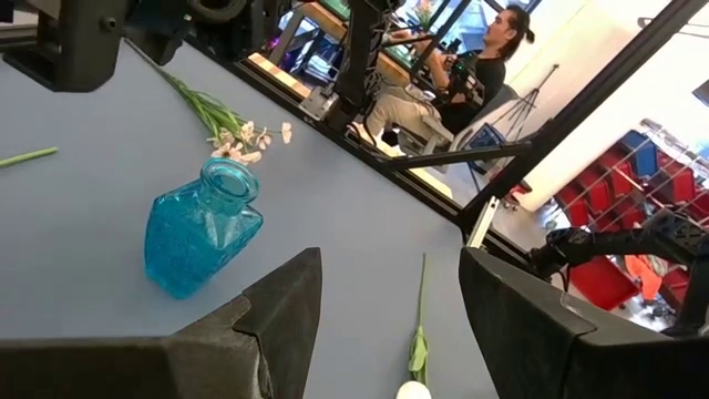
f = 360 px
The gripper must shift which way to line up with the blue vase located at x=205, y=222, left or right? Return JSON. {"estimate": "left"}
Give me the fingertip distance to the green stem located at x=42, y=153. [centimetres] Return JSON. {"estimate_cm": 39.6}
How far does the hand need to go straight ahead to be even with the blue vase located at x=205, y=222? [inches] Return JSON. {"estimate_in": 5.9}
